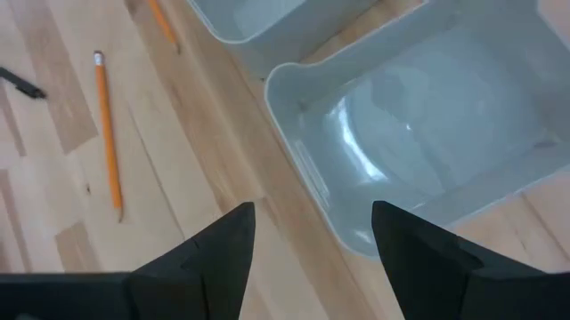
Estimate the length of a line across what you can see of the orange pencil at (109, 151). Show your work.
True size ≈ 18.9 cm
Edge pixels: (97, 51), (119, 222)
Size in the image = √((119 - 97)² + (222 - 51)²) = 172 px
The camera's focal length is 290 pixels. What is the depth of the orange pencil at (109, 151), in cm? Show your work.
Depth = focal length × true size / size in the image = 290 × 18.9 / 172 = 31.9 cm
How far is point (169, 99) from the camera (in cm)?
29.7
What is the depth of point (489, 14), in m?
0.214
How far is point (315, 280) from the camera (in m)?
0.244
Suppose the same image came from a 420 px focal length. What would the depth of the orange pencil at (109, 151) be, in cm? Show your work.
Depth = focal length × true size / size in the image = 420 × 18.9 / 172 = 46.2 cm
